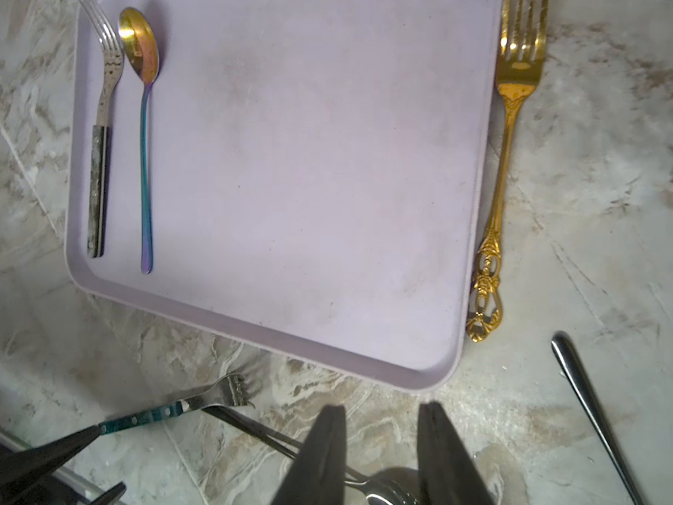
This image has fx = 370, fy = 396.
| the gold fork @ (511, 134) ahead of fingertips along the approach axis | 0.155 m |
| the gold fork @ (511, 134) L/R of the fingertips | right |
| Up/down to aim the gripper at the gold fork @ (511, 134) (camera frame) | up |
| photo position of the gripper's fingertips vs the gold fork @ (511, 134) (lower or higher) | lower |
